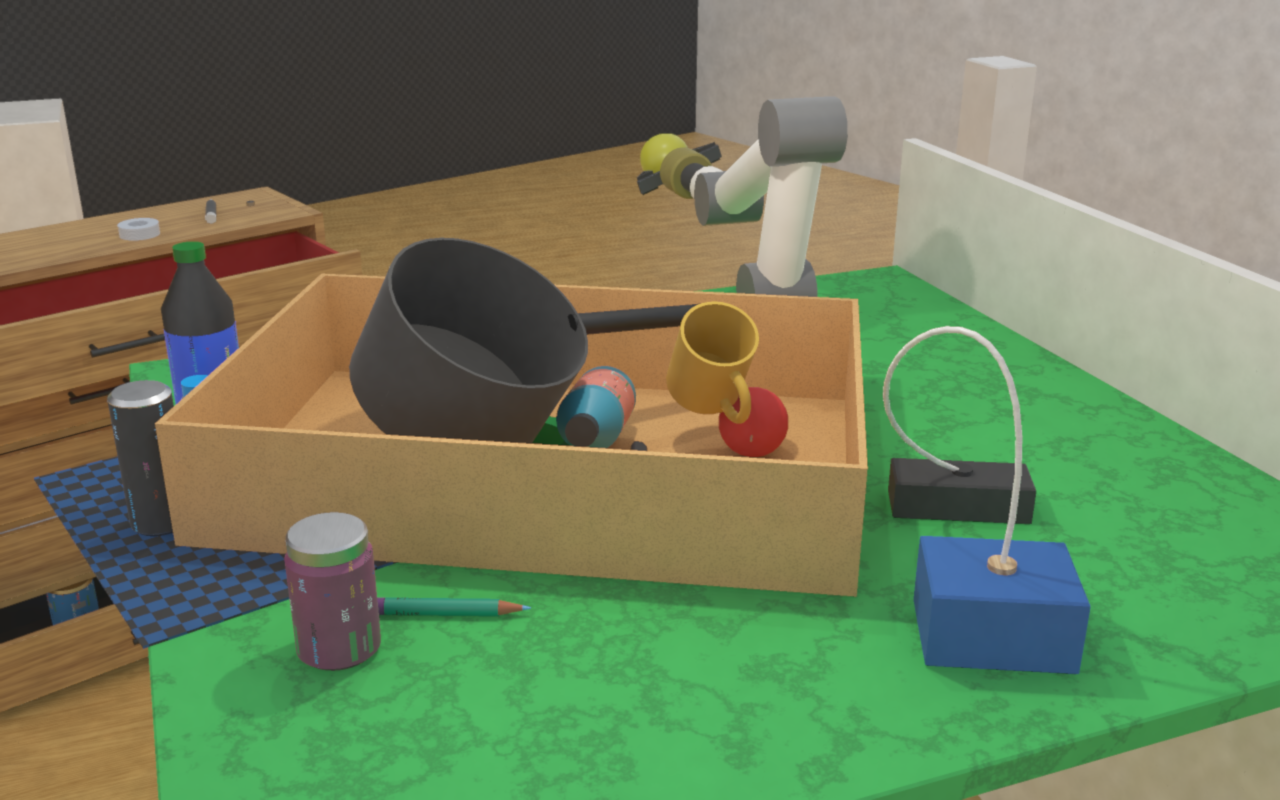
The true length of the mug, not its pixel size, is 0.4 ft.
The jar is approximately 0.2 ft in width.
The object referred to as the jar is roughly 0.4 ft long.
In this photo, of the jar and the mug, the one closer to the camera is the jar.
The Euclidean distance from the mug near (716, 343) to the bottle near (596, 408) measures 0.5 ft.
